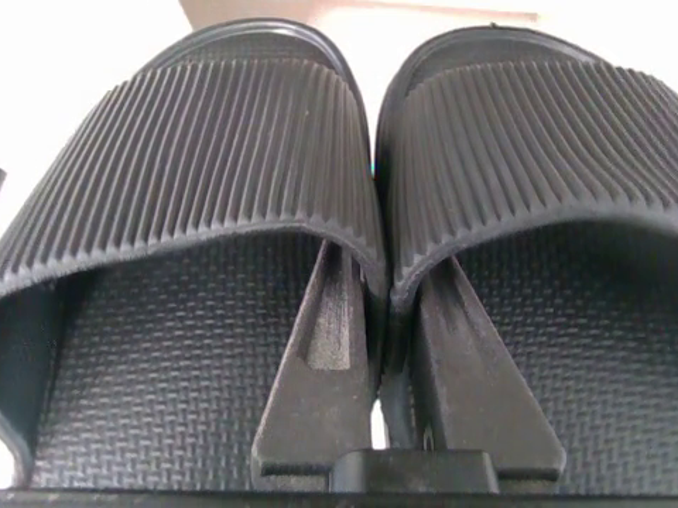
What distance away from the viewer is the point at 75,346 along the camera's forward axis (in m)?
0.116

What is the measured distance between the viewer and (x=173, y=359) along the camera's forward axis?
11.4 centimetres

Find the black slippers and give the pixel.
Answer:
(239, 184)

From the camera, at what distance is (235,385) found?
10.9cm

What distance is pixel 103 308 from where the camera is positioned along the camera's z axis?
120 mm

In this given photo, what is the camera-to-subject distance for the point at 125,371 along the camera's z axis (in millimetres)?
112

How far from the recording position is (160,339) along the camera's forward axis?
0.382 feet

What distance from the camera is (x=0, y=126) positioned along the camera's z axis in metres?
0.355

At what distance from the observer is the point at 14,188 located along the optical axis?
0.435m
